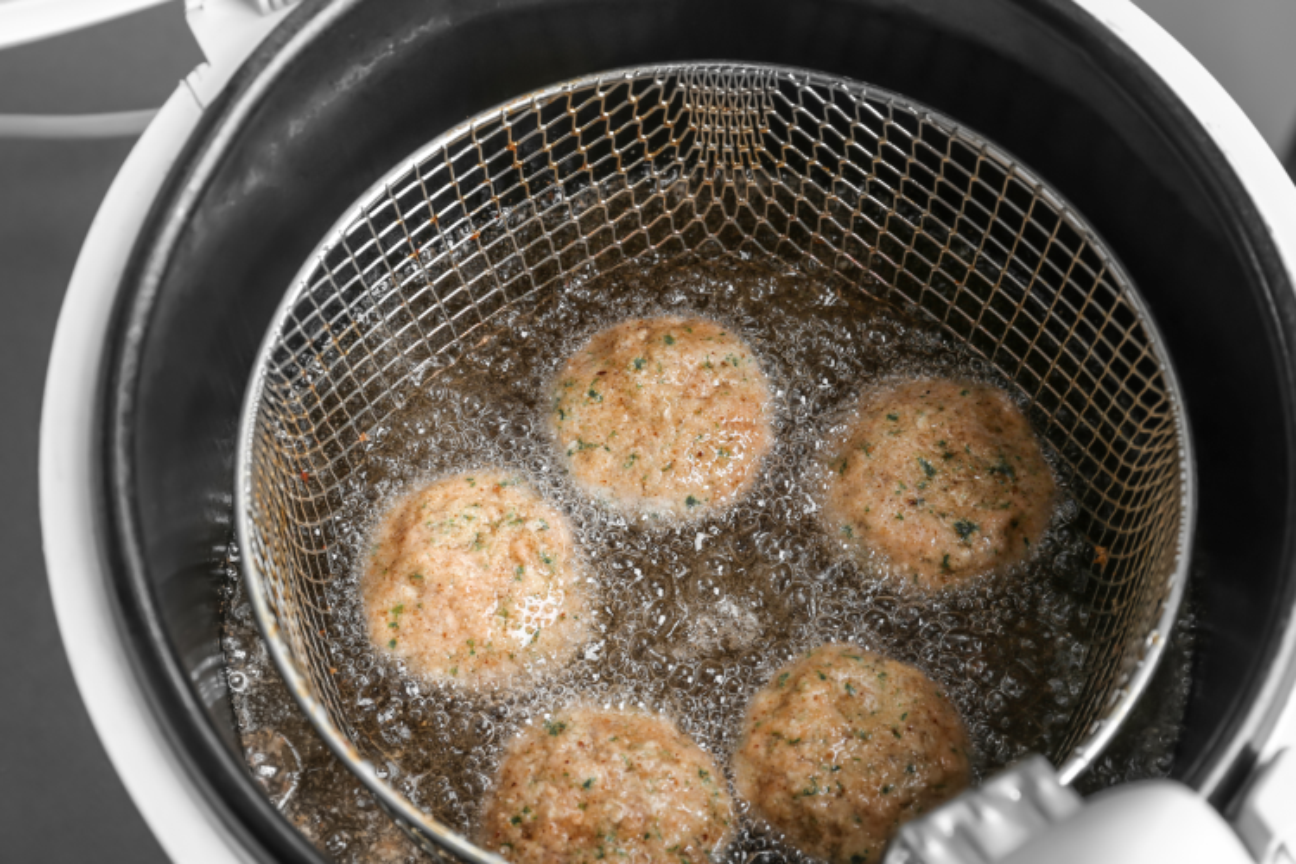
Q: width check, the fried meatball at pixel (940, 481) vs 3.1 centimetres: is it wider
(yes/no)
A: yes
Q: please estimate depth for the fried meatball at pixel (940, 481)
Answer in centimeters. Round it. Spell it out.
A: thirty-two centimetres
